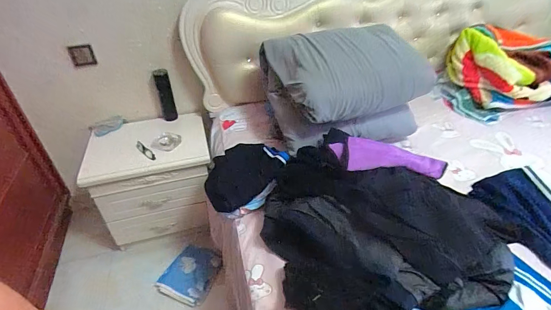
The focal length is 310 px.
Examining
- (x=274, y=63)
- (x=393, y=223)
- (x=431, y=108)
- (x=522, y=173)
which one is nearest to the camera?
(x=393, y=223)

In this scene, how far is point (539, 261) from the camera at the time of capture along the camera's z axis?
2.510 ft

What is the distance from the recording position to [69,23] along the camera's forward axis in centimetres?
120.0

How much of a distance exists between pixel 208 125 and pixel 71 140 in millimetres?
639

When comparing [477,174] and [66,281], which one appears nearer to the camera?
[477,174]

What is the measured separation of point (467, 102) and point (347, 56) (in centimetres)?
59.0

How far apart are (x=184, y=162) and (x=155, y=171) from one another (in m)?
0.119

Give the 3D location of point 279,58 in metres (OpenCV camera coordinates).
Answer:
(0.016, -0.378, 1.226)

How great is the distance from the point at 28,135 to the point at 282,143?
110.8 centimetres

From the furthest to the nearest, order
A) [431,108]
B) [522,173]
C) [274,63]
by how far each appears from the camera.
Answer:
[431,108] → [274,63] → [522,173]

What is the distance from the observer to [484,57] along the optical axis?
1.249m

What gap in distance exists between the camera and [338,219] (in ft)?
2.585

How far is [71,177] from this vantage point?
1.571 meters

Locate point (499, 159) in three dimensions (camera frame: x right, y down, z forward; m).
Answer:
(0.784, 0.016, 1.095)

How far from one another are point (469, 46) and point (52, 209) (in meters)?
1.992

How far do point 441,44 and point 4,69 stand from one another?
75.00 inches

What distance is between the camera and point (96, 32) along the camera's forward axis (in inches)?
51.16

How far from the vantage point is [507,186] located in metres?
0.957

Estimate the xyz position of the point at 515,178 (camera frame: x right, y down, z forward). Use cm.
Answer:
(75.3, 7.5, 98.4)

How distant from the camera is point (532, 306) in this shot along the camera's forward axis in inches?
27.93

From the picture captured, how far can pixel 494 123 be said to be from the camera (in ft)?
4.178
